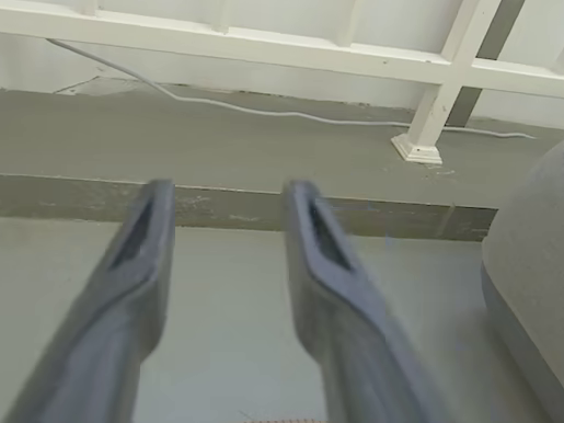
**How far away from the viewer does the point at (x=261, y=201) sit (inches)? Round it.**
About 31 in.

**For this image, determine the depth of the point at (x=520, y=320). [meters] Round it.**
About 0.65 m.

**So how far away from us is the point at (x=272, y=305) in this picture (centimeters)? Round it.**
About 71 cm.

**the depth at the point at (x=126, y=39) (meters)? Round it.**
About 0.71 m.

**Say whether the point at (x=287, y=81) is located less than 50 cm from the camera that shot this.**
No.

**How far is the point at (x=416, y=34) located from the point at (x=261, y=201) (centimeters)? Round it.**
About 52 cm.

